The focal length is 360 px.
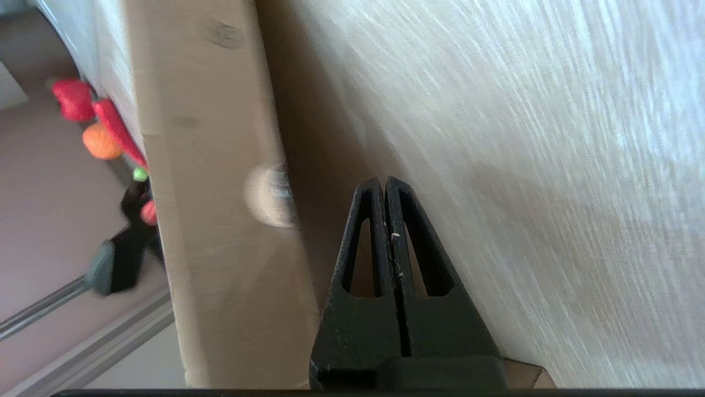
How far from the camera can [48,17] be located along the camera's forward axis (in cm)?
62.3

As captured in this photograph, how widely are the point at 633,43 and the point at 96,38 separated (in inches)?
24.30

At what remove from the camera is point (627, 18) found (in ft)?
0.285

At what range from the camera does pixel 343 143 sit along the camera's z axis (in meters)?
0.203

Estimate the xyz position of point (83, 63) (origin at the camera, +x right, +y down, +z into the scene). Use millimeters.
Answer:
(-490, -247, 644)

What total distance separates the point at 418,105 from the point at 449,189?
4.1 centimetres

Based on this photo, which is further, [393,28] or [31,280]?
[31,280]

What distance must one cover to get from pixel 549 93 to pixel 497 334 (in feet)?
0.458

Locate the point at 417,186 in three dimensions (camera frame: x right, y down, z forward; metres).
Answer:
(0.032, -0.006, 0.177)

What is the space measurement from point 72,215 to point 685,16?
117.8cm

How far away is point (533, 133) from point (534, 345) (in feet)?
0.385

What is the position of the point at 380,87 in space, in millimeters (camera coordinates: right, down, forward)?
(12, -50, 158)

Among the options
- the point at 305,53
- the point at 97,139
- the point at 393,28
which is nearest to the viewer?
the point at 393,28

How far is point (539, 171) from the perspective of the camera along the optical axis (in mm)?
125

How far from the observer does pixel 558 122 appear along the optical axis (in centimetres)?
11.1

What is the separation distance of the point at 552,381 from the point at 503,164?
0.423ft

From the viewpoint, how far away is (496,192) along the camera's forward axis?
0.144 meters

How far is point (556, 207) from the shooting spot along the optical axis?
0.128 m

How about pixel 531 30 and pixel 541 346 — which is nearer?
pixel 531 30

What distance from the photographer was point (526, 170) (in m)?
0.129

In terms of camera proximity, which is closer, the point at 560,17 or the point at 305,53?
the point at 560,17

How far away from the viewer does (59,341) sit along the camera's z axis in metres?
0.875

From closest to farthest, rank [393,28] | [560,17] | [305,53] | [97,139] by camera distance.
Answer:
[560,17], [393,28], [305,53], [97,139]
